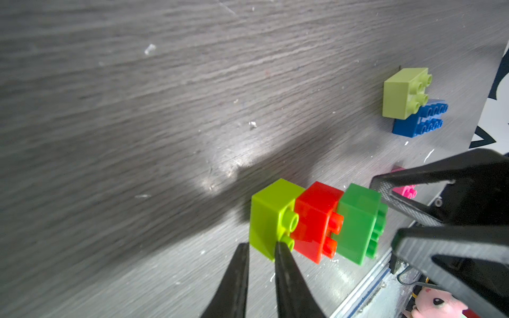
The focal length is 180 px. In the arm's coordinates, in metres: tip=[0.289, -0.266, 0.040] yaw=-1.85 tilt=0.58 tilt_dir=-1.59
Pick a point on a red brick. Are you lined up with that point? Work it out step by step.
Red brick: pixel (316, 217)
Spot straight below the gripper: (257, 251)
Offset right in the picture ≈ 0.028 m
Offset up in the picture ≈ 0.018 m
Picture right, in the arm's axes = (cos(yaw), sin(yaw)) = (cos(-1.85), sin(-1.85)) = (-0.276, -0.961)
Picture up, in the arm's axes = (-sin(yaw), cos(yaw)) = (0.961, -0.276)
Move = offset right × picture right + offset up × picture up = 0.028 × (-0.276, -0.961) + 0.018 × (0.961, -0.276) = (0.010, -0.032) m
Target = tip + move = (0.289, -0.266) + (0.010, -0.032) = (0.299, -0.298) m
Length of the move = √(0.010² + (-0.032)²) = 0.034 m
Lined up (within 0.02 m)? 0.034 ≥ 0.02, so no
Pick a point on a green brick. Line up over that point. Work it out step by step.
Green brick: pixel (358, 220)
Spot straight below the gripper: (257, 251)
Offset right in the picture ≈ 0.049 m
Offset up in the picture ≈ 0.015 m
Picture right, in the arm's axes = (cos(yaw), sin(yaw)) = (cos(-1.85), sin(-1.85)) = (-0.276, -0.961)
Picture up, in the arm's axes = (-sin(yaw), cos(yaw)) = (0.961, -0.276)
Move = offset right × picture right + offset up × picture up = 0.049 × (-0.276, -0.961) + 0.015 × (0.961, -0.276) = (0.001, -0.051) m
Target = tip + move = (0.289, -0.266) + (0.001, -0.051) = (0.290, -0.317) m
Length of the move = √(0.001² + (-0.051)²) = 0.051 m
Lined up before the move (within 0.02 m)? 0.051 ≥ 0.02, so no
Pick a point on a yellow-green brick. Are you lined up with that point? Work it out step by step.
Yellow-green brick: pixel (271, 212)
Spot straight below the gripper: (257, 251)
Offset right in the picture ≈ 0.006 m
Offset up in the picture ≈ 0.023 m
Picture right, in the arm's axes = (cos(yaw), sin(yaw)) = (cos(-1.85), sin(-1.85)) = (-0.276, -0.961)
Picture up, in the arm's axes = (-sin(yaw), cos(yaw)) = (0.961, -0.276)
Move = offset right × picture right + offset up × picture up = 0.006 × (-0.276, -0.961) + 0.023 × (0.961, -0.276) = (0.020, -0.012) m
Target = tip + move = (0.289, -0.266) + (0.020, -0.012) = (0.309, -0.278) m
Length of the move = √(0.020² + (-0.012)²) = 0.023 m
Lined up (within 0.02 m)? 0.023 ≥ 0.02, so no
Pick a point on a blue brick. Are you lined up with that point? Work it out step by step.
Blue brick: pixel (413, 124)
Spot straight below the gripper: (257, 251)
Offset right in the picture ≈ 0.178 m
Offset up in the picture ≈ 0.048 m
Picture right, in the arm's axes = (cos(yaw), sin(yaw)) = (cos(-1.85), sin(-1.85)) = (-0.276, -0.961)
Picture up, in the arm's axes = (-sin(yaw), cos(yaw)) = (0.961, -0.276)
Move = offset right × picture right + offset up × picture up = 0.178 × (-0.276, -0.961) + 0.048 × (0.961, -0.276) = (-0.003, -0.184) m
Target = tip + move = (0.289, -0.266) + (-0.003, -0.184) = (0.286, -0.450) m
Length of the move = √((-0.003)² + (-0.184)²) = 0.184 m
Lined up (within 0.02 m)? 0.184 ≥ 0.02, so no
